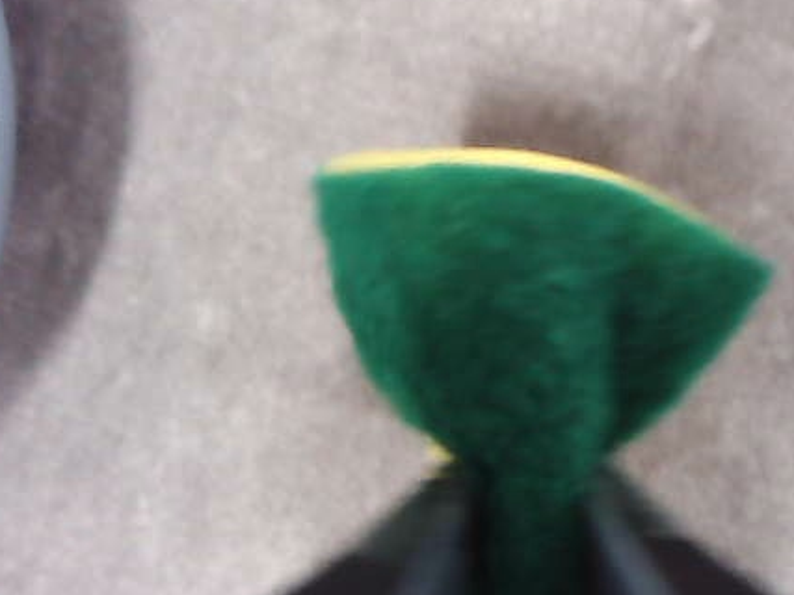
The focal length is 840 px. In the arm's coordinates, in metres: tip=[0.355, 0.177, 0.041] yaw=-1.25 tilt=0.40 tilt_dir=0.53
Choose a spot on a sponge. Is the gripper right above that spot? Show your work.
Sponge: pixel (529, 315)
Where the gripper would land: (535, 446)
Gap right in the picture ≈ 0.001 m
Gap up in the picture ≈ 0.025 m
Picture right, in the arm's axes = (cos(yaw), sin(yaw)) = (cos(-1.25), sin(-1.25)) = (0.315, -0.949)
Picture up, in the arm's axes = (-sin(yaw), cos(yaw)) = (0.949, 0.315)
Move = gap right · picture right + gap up · picture up = 0.001 · (0.315, -0.949) + 0.025 · (0.949, 0.315) = (0.024, 0.007) m
New position = tip + move = (0.355, 0.177) + (0.024, 0.007) = (0.379, 0.184) m
Length of the move = √(0.024² + 0.007²) = 0.025 m
Lined up (within 0.02 m)? 0.025 ≥ 0.02, so no
